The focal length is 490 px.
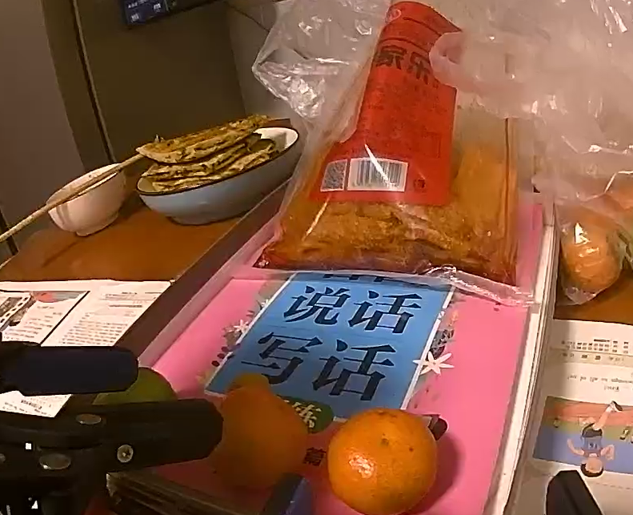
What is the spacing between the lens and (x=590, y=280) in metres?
0.26

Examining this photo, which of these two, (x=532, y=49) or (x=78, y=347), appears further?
(x=532, y=49)

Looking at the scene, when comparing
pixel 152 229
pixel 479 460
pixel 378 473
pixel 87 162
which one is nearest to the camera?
pixel 378 473

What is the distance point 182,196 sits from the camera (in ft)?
1.51

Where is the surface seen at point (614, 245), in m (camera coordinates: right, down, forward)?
(0.177, -0.013, 0.258)

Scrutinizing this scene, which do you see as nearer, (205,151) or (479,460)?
(479,460)

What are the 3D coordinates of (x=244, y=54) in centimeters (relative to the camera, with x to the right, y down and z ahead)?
(-24.2, -61.4, 139.8)

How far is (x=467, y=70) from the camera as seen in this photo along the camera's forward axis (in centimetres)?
28.3

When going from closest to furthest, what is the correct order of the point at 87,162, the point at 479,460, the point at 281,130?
the point at 479,460
the point at 281,130
the point at 87,162

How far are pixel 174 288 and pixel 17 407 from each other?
0.16m

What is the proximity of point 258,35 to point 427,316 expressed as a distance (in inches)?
51.93

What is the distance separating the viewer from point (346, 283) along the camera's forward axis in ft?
1.06

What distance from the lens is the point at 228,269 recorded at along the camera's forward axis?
1.181ft

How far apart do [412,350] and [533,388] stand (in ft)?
0.23

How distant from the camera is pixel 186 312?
1.053 feet

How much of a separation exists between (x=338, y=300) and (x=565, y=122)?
6.90 inches

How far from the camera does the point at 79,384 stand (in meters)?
0.18

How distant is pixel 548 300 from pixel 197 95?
122.5 cm

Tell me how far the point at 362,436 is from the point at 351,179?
0.600 feet

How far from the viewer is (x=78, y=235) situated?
580 millimetres

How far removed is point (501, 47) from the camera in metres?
0.29

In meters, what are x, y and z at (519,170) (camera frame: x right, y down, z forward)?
(0.131, -0.061, 0.303)

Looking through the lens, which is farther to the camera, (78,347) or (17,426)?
(78,347)
